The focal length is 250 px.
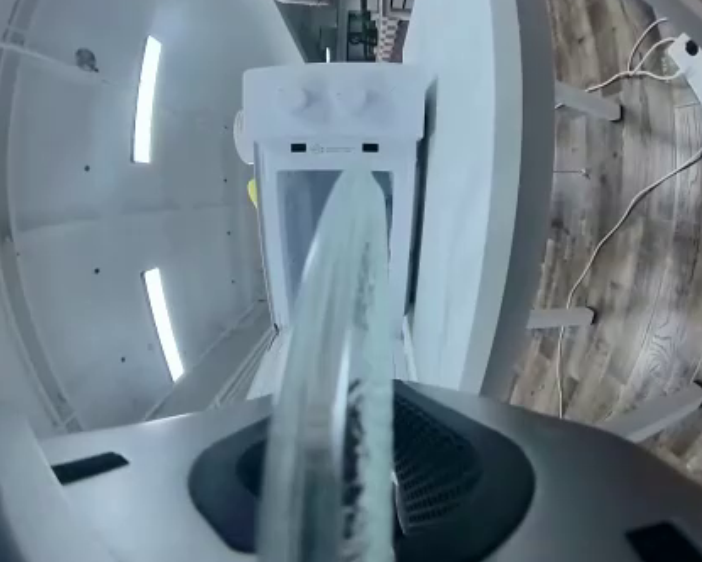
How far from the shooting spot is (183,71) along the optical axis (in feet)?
7.53

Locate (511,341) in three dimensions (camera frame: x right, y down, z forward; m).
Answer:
(0.147, 0.057, 0.209)

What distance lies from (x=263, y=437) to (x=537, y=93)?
0.25m

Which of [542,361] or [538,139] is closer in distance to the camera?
[538,139]

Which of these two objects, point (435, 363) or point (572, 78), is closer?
point (435, 363)

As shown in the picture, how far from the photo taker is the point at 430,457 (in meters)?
0.08

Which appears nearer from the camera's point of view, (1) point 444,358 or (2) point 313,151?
(1) point 444,358

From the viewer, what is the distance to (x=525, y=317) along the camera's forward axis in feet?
0.66

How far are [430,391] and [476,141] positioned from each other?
17.5cm

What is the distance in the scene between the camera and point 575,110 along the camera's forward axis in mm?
670

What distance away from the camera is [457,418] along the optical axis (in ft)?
0.24

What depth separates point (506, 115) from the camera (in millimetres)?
130

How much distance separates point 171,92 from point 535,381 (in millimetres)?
4285

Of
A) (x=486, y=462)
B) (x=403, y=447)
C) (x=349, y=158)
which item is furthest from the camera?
(x=349, y=158)

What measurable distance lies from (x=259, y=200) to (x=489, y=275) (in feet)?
1.09

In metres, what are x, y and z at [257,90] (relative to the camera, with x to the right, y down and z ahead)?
(-0.120, -0.237, 0.265)

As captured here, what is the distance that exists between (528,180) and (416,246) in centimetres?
25.8

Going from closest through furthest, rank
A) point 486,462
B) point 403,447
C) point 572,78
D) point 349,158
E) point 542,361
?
1. point 486,462
2. point 403,447
3. point 349,158
4. point 572,78
5. point 542,361

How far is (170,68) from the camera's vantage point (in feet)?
6.88

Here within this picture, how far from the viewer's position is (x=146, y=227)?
259.6 centimetres

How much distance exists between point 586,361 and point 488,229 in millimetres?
1028

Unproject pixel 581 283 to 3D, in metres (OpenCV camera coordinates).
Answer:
(0.882, 0.023, 0.775)

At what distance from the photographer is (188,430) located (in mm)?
65
